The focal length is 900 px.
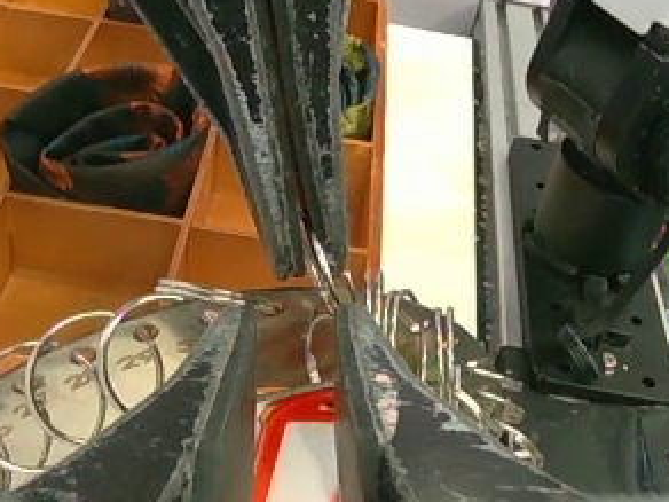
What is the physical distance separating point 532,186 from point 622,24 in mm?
149

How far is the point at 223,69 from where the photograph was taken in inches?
5.21

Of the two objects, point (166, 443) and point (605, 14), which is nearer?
point (166, 443)

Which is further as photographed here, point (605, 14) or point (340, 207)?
point (605, 14)

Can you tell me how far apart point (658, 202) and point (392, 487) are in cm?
36.8

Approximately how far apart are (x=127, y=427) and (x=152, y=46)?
44.5 cm

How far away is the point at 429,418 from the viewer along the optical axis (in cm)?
9.7

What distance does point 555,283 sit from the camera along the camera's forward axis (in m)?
0.46

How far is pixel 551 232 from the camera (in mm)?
459

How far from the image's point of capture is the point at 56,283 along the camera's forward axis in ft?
1.36

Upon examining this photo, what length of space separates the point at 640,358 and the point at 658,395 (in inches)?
0.85

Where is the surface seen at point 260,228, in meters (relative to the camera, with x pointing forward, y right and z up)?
(0.146, -0.012, 0.004)

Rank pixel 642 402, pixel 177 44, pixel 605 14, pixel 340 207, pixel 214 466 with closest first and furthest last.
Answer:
pixel 214 466
pixel 340 207
pixel 177 44
pixel 605 14
pixel 642 402

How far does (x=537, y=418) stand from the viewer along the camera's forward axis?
0.40 meters

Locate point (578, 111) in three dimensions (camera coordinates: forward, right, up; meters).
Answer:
(0.400, 0.109, 0.063)

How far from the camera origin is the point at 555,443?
0.40 meters

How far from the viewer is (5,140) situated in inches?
15.11

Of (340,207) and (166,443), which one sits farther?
(340,207)

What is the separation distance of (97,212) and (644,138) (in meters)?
0.24

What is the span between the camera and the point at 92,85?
0.42 meters

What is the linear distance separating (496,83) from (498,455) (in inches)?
21.86

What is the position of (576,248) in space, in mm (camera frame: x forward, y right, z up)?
(451, 120, 1)

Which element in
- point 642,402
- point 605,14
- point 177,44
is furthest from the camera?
point 642,402
